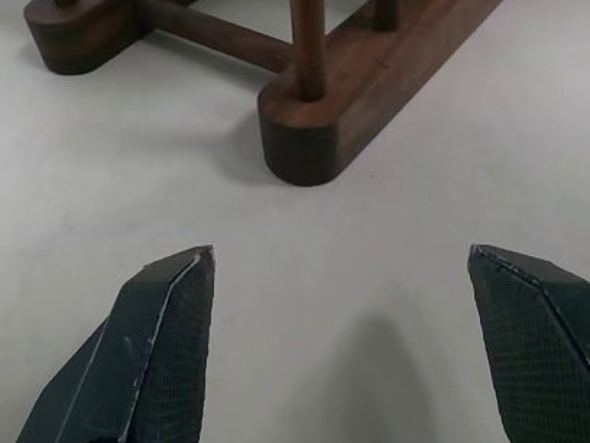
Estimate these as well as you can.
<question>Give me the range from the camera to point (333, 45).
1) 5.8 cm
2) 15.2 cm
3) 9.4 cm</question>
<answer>2</answer>
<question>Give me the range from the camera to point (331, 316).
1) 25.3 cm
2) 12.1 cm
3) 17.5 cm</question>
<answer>2</answer>
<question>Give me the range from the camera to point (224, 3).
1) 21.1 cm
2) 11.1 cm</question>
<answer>1</answer>
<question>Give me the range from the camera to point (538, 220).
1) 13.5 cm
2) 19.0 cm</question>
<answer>1</answer>
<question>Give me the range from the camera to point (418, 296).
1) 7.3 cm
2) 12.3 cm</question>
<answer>2</answer>
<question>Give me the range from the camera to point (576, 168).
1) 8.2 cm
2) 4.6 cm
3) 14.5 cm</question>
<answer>3</answer>
